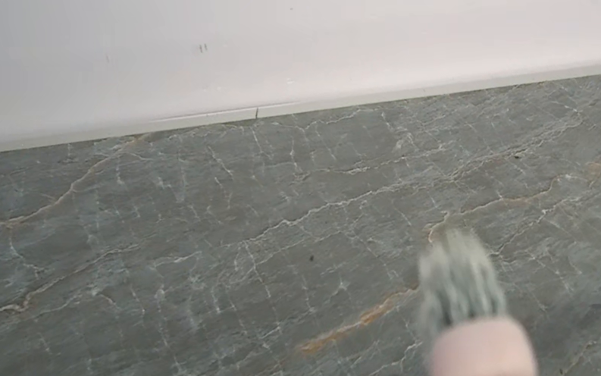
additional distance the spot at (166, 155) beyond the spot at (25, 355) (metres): 0.090
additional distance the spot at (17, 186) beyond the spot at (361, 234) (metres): 0.074
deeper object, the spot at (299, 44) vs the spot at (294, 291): spot at (299, 44)
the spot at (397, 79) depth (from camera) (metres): 0.450
